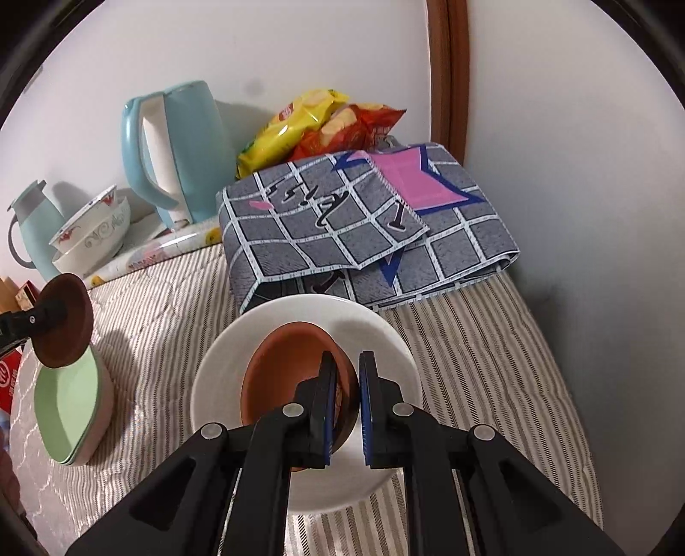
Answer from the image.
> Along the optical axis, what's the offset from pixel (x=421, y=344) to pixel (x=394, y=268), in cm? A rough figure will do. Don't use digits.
Three centimetres
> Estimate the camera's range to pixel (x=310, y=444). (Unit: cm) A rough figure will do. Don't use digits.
Seven centimetres
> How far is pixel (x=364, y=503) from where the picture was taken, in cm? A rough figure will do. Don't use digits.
Twelve centimetres
